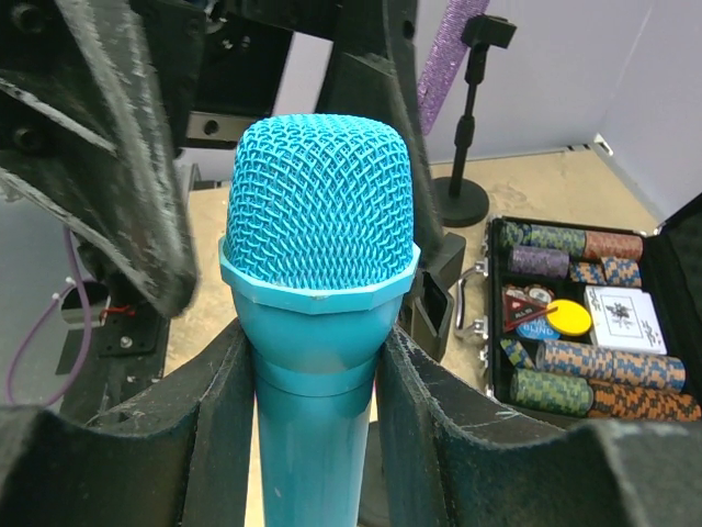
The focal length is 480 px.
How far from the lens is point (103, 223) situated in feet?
0.360

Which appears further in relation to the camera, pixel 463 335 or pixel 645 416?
pixel 463 335

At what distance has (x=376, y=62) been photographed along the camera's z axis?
0.522 ft

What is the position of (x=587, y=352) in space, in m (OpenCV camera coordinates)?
(0.247, 0.094, 0.512)

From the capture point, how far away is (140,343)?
1.855ft

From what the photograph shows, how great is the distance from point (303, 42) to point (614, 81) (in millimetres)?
536

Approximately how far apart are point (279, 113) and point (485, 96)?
0.348 metres

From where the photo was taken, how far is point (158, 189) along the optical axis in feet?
0.305

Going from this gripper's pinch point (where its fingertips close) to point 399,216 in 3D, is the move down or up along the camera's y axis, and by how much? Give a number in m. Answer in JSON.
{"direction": "up", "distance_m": 0.038}

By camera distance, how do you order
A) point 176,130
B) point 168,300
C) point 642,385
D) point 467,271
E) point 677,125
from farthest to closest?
point 677,125 > point 467,271 > point 642,385 > point 176,130 > point 168,300

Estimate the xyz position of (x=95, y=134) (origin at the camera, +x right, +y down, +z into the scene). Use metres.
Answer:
(-0.057, -0.029, 0.103)

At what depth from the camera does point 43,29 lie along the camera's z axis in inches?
4.44

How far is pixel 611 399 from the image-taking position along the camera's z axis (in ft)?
1.561

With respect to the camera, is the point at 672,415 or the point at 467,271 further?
the point at 467,271

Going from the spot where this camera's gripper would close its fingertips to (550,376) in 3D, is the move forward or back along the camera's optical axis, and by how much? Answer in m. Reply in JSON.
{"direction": "forward", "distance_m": 0.347}

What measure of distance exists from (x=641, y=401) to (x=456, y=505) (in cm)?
50.5

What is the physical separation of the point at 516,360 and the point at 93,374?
48.0 cm

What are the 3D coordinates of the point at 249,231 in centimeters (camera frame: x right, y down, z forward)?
(-2.2, -0.7, 10.0)

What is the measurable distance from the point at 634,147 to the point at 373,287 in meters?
0.867

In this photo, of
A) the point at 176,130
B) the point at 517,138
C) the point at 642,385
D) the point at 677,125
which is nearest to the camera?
the point at 176,130

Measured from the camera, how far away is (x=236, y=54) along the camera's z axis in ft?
0.560

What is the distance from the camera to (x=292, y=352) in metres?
0.109

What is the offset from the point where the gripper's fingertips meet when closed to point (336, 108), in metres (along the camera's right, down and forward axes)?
(0.006, -0.084, 0.026)

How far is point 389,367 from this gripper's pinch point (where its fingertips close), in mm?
43

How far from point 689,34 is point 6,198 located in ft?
3.565

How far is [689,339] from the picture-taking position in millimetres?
531

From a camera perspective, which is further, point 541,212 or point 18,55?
point 541,212
